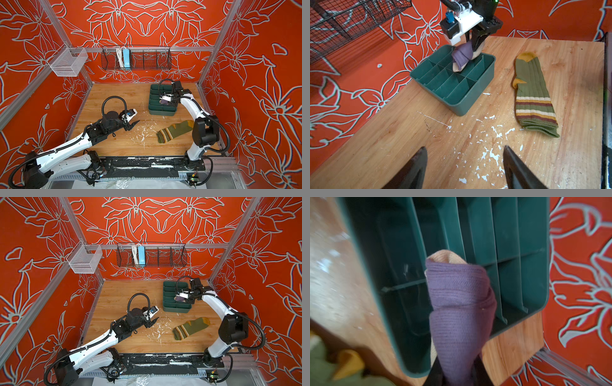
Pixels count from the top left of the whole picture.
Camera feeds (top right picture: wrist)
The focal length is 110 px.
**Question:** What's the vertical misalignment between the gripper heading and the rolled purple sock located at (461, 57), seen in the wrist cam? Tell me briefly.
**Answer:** Looks like 3.0 cm up.

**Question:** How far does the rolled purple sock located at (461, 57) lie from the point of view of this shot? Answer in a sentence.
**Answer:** That's 31.9 cm.

